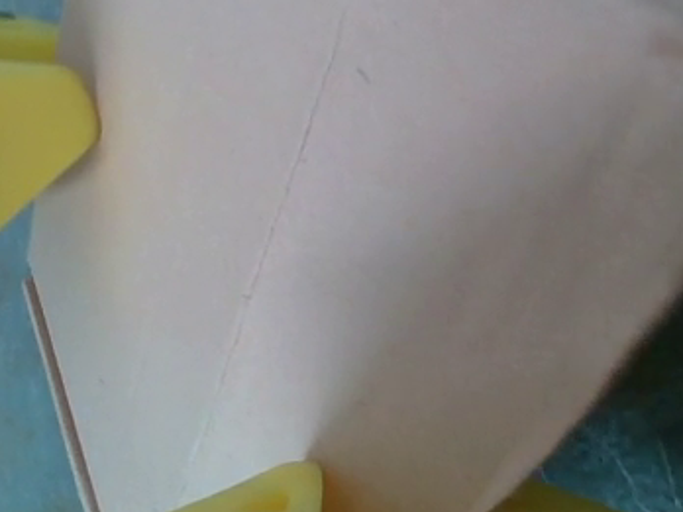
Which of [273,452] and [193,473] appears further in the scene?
[193,473]

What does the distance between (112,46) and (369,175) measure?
0.072 m

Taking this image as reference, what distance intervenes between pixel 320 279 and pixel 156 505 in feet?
0.236

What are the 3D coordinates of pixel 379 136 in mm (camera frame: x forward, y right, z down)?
(89, 5, -14)

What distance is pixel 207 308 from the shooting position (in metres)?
0.124

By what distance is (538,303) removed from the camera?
3.01 inches

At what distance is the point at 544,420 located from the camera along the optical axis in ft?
0.254

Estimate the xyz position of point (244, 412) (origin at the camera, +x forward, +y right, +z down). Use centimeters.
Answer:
(11.7, -1.4, 2.3)

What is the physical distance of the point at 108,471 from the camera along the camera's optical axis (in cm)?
16.6

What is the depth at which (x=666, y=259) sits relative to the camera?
0.068m

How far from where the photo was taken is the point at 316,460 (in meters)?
0.103

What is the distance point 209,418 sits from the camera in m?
0.126

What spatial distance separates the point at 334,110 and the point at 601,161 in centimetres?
3.7

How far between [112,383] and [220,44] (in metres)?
0.079

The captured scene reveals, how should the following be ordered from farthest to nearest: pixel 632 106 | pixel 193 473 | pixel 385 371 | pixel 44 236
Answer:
pixel 44 236 → pixel 193 473 → pixel 385 371 → pixel 632 106

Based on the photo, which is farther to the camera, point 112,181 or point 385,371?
point 112,181

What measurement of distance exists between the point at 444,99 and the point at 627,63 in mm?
21

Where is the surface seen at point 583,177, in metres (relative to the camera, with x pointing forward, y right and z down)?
(0.071, 0.023, -0.007)

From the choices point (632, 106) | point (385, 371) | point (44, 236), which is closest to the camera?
point (632, 106)

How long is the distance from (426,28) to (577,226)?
0.091ft

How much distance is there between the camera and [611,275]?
0.233ft

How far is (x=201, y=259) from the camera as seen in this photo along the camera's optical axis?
123mm

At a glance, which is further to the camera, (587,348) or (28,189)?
(28,189)
